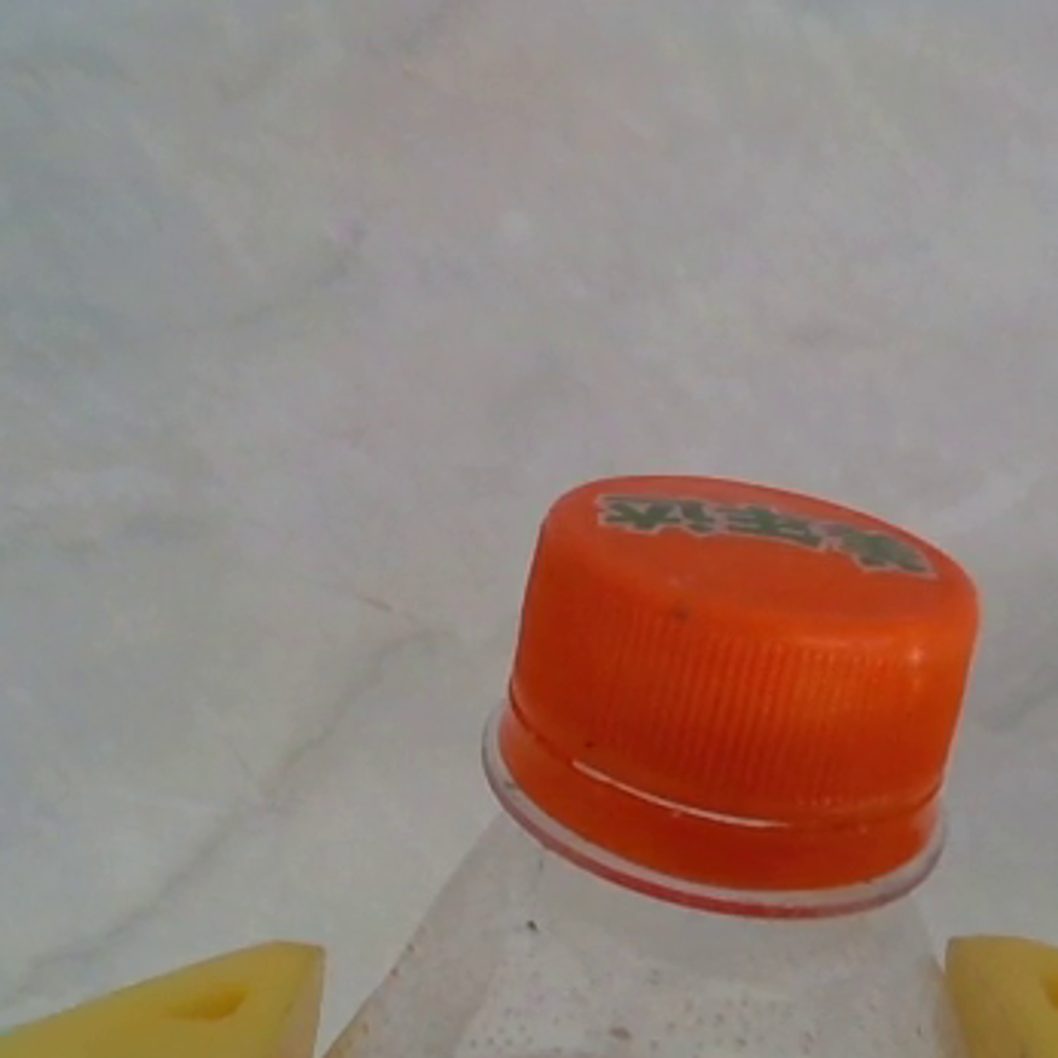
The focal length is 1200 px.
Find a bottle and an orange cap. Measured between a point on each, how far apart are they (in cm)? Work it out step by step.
Bottle: at (657, 1050), depth ≈ 7.5 cm
Orange cap: at (745, 657), depth ≈ 7.4 cm
Difference across the image ≈ 2.5 cm
Depth difference = 7.5 − 7.4 = 0.1 cm
Straight-line distance = √(difference across the image² + depth difference²) = √(2.5² + 0.1²) = 2.5 cm
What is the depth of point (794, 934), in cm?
7.9
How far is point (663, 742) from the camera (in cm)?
7.6
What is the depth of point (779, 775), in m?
0.075
